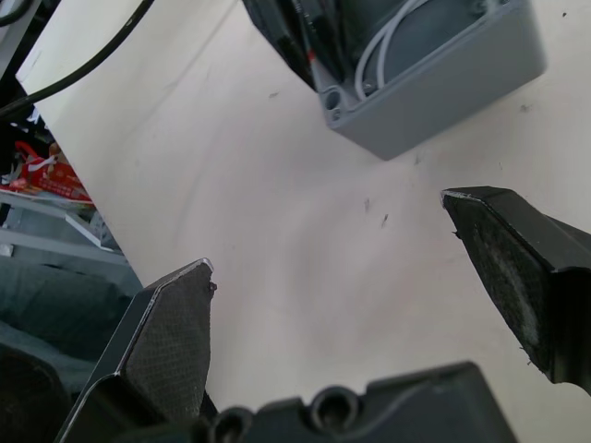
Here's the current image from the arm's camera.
**Question:** From the camera's point of view, is the box at [434, 83] more than 2 inches away?
**Answer:** yes

**Question:** How far from the camera would you say the spot at [433, 358] is in inches? Tell me briefly.
**Answer:** 5.4 inches from the camera.

**Question:** How far is the spot at [274, 101] beyond the spot at [162, 333] as seen from the camera in inches? Answer in a sentence.
**Answer:** The spot at [274, 101] is 6.6 inches farther back.

**Question:** Pick the nearer of the spot at [158, 193] and the spot at [356, 102]. Answer in a sentence.
**Answer:** The closer one is the spot at [356, 102].

**Question:** Would you say the spot at [162, 140] lies more than 5 inches from where the camera is?
**Answer:** yes

**Question:** How far is the box at [434, 83] to the spot at [110, 173] in inches? Answer in a sentence.
**Answer:** They're about 10.4 inches apart.

**Question:** How far away from the viewer does the spot at [110, 173] sit in inches? Tell me briefly.
**Answer:** About 11.7 inches from the camera.

